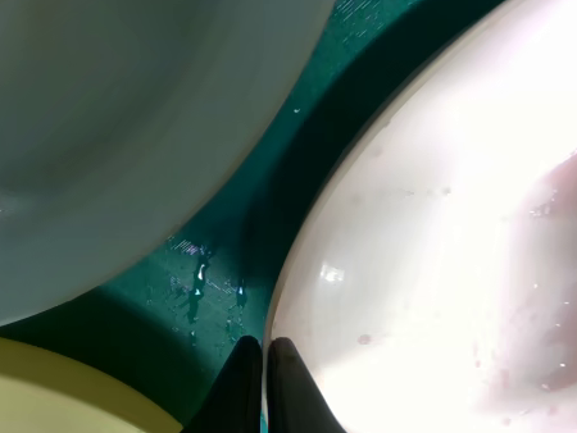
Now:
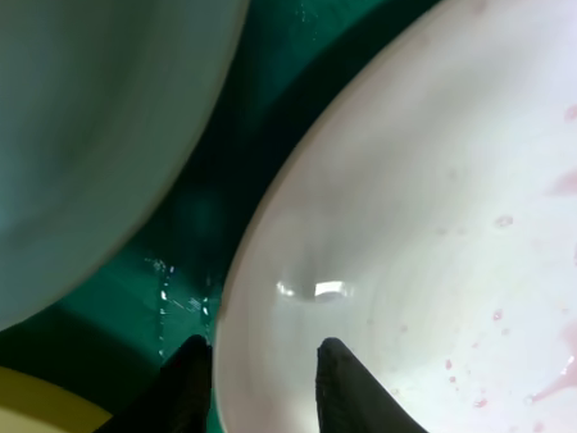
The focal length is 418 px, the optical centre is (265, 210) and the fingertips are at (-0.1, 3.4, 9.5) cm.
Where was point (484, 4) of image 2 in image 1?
out of view
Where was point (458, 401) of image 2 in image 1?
[482, 383]
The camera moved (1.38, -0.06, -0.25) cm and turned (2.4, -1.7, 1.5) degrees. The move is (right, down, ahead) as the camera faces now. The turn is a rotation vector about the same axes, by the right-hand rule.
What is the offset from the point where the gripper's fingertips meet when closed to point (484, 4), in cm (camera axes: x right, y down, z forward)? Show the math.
Match in image 1: out of view, so can't triangulate
Estimated depth ~ 8.1 cm
Right of the camera = (x - centre x) * depth / focal length = (484 - 265) * 8.1 / 418 = 4.2 cm
Down from the camera = (y - centre y) * depth / focal length = (4 - 210) * 8.1 / 418 = -4.0 cm
From the fingertips = (right, down, depth) - fingertips = (4.2, -4.0, 8.1) - (-0.1, 3.4, 9.5) = (4.3, -7.4, -1.4) cm
If I closed now, would that point be between the fingertips? no
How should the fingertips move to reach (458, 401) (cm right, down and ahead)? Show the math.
Match in image 1: (482, 383)
Lens distortion: small
Without the rotation = (482, 383) rotated by (-2.4, 1.7, -1.5) degrees = (507, 401)
Shift in x = 507 - 458 = 49 px
Pixels from centre = 507 - 265 = 242 px
Depth = (focal length * move right - pixels from centre * move ahead) / shift = (418 * 1.38 - 242 * (-0.25)) / 49 = (576.84 - (-60.5)) / 49 = 637.34 / 49 = 13.0 cm
Right of the camera = (x - centre x) * depth / focal length = (458 - 265) * 13.0 / 418 = 6.0 cm
Down from the camera = (y - centre y) * depth / focal length = (401 - 210) * 13.0 / 418 = 5.9 cm
From the fingertips = (right, down, depth) - fingertips = (6.0, 5.9, 13.0) - (-0.1, 3.4, 9.5) = (6.1, 2.5, 3.5) cm
If I closed now, would that point be between the fingertips? no
